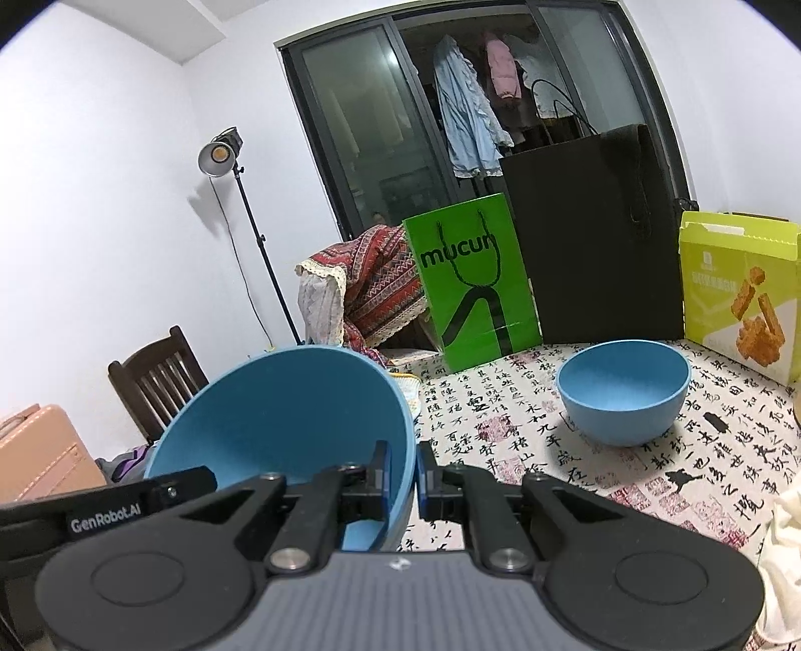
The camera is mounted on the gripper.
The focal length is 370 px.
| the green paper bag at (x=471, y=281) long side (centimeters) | 27.7 |
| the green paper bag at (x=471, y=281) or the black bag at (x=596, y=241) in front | black bag |
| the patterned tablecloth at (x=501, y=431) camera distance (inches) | 17.7 |
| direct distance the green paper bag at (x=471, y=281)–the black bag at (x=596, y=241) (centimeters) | 21.9 |
